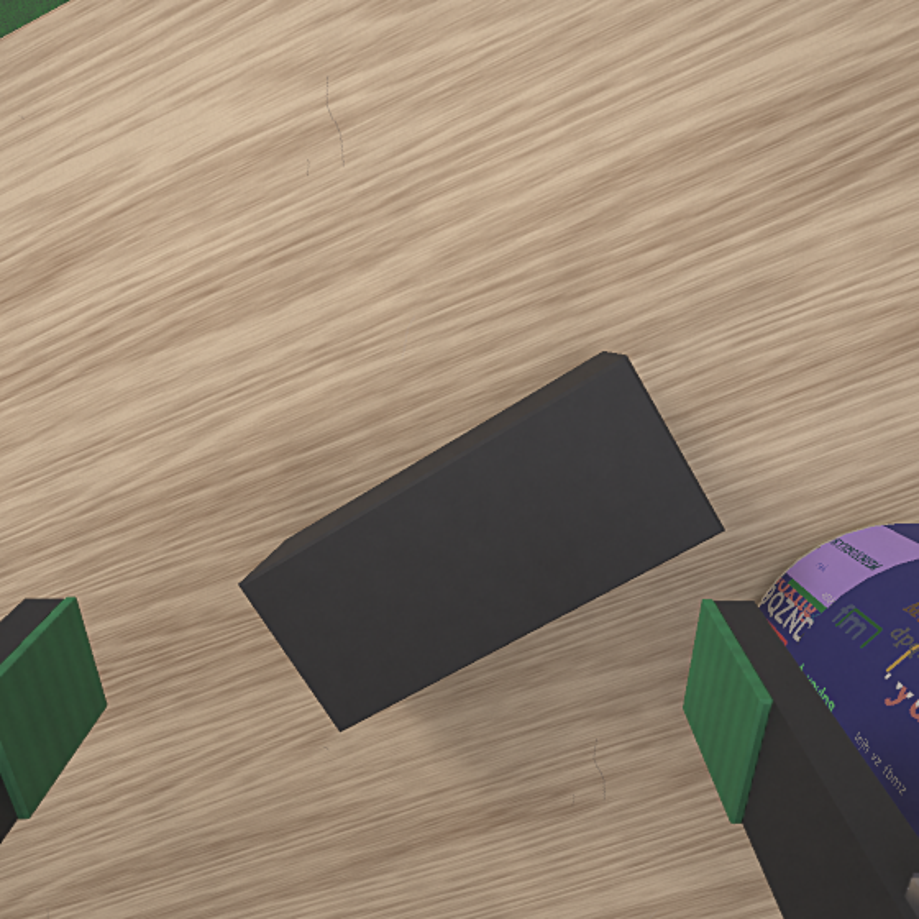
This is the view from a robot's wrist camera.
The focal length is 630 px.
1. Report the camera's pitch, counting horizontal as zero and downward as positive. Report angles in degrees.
approx. 78 degrees
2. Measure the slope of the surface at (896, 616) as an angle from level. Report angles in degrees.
approx. 90 degrees
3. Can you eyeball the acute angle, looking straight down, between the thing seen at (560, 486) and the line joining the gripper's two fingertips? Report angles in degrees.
approx. 31 degrees
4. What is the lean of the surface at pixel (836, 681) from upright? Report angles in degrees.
approx. 0 degrees
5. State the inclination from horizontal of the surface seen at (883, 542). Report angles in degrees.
approx. 90 degrees
